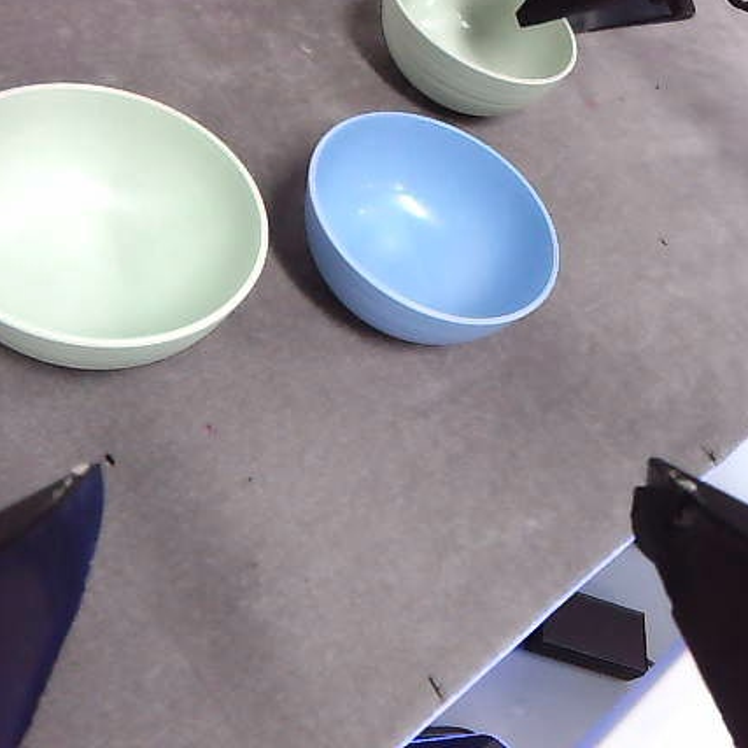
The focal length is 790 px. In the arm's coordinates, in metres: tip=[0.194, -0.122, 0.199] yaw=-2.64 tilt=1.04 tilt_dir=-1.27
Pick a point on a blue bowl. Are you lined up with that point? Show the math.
Blue bowl: pixel (433, 240)
Spot straight below the gripper: (190, 727)
Offset right in the image ≈ 0.100 m
Offset up in the image ≈ 0.255 m
Image right, in the arm's axes = (cos(yaw), sin(yaw)) = (cos(-2.64), sin(-2.64)) = (-0.877, -0.481)
Image up, in the arm's axes = (-sin(yaw), cos(yaw)) = (0.481, -0.877)
Move = offset right × image right + offset up × image up = 0.100 × (-0.877, -0.481) + 0.255 × (0.481, -0.877) = (0.035, -0.272) m
New position = tip + move = (0.194, -0.122) + (0.035, -0.272) = (0.229, -0.394) m
Distance to move = √(0.035² + (-0.272)²) = 0.274 m
Lined up (within 0.02 m)? 0.274 ≥ 0.02, so no
